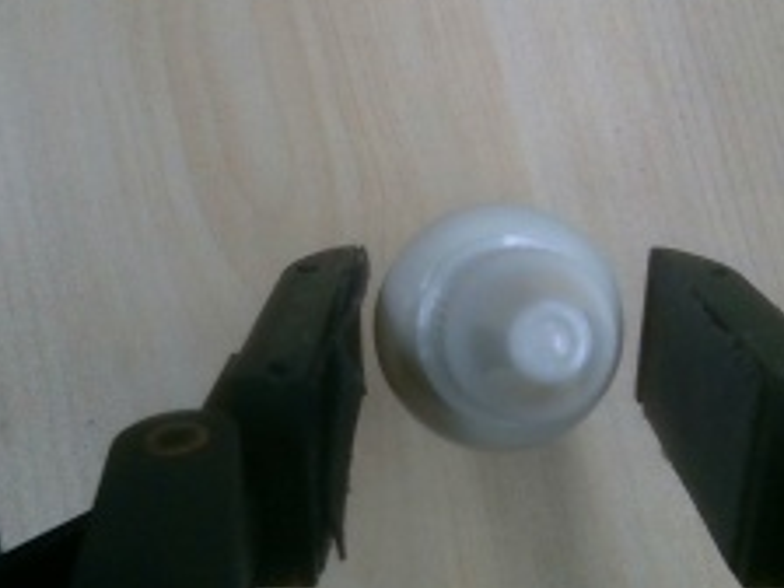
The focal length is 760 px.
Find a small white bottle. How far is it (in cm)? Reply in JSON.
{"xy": [498, 330], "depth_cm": 8.1}
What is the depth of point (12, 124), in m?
0.143
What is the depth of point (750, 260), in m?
0.144
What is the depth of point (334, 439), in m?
0.080
